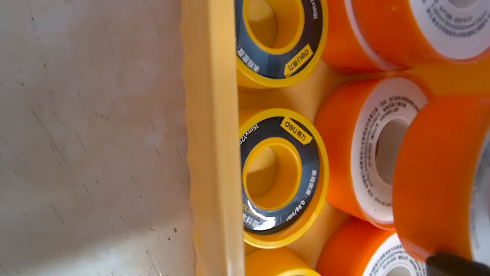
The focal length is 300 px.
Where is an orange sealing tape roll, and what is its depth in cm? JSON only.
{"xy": [440, 180], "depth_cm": 10.9}
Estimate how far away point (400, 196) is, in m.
0.12
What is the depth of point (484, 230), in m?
0.11
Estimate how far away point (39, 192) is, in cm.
10.5
